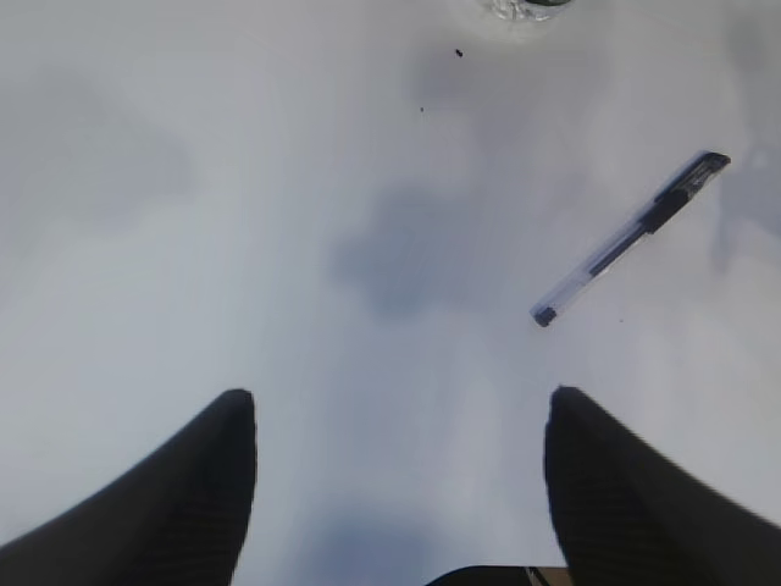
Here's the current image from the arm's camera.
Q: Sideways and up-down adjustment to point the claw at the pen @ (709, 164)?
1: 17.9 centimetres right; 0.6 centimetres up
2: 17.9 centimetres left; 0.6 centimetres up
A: 1
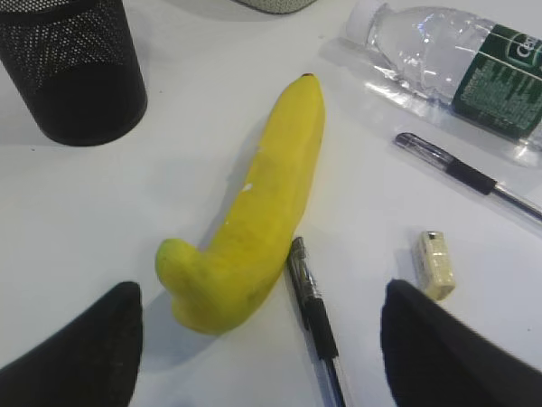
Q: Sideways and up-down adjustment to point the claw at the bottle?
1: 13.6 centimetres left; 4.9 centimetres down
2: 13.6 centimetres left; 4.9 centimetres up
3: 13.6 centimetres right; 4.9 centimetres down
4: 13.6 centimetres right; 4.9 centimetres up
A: 4
